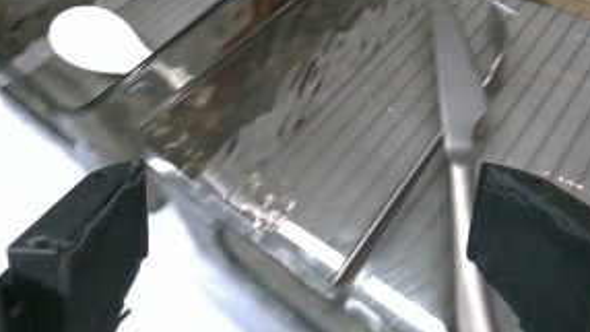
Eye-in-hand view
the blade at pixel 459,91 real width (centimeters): 2.1
